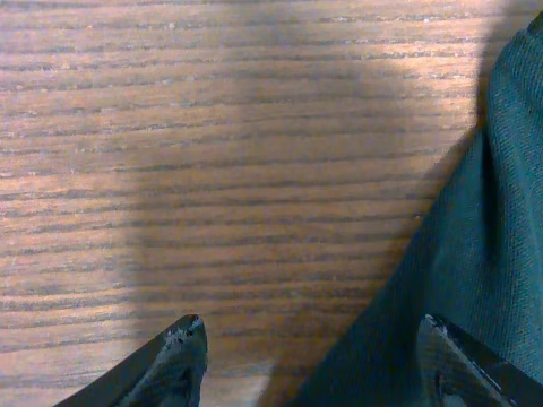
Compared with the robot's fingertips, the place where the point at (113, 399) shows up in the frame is lower.
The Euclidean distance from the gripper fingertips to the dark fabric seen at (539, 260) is 7 cm.
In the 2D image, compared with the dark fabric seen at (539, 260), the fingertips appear lower.
